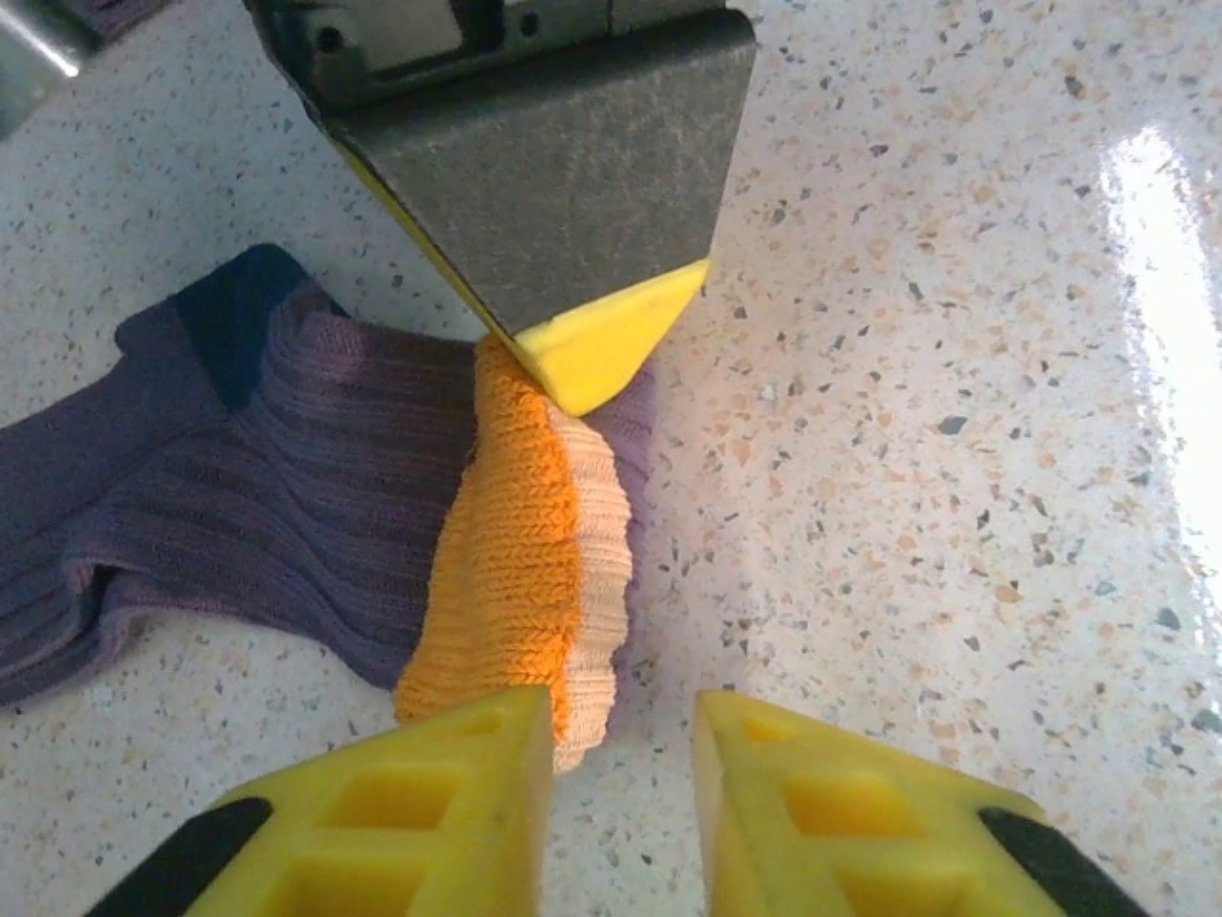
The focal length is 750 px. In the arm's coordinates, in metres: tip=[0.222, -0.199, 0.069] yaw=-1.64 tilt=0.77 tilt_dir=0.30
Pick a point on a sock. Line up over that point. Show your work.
Sock: at (531, 568)
Where the gripper would land: (720, 696)
Error right in the picture ≈ -0.022 m
Error up in the picture ≈ 0.023 m
Picture right, in the arm's axes = (cos(yaw), sin(yaw)) = (cos(-1.64), sin(-1.64)) = (-0.069, -0.998)
Picture up, in the arm's axes = (-sin(yaw), cos(yaw)) = (0.998, -0.069)
Move = error right × picture right + error up × picture up = -0.022 × (-0.069, -0.998) + 0.023 × (0.998, -0.069) = (0.024, 0.020) m
New position = tip + move = (0.222, -0.199) + (0.024, 0.020) = (0.246, -0.179) m
Distance to move = √(0.024² + 0.020²) = 0.031 m
Lined up before the move (within 0.02 m)? 0.031 ≥ 0.02, so no
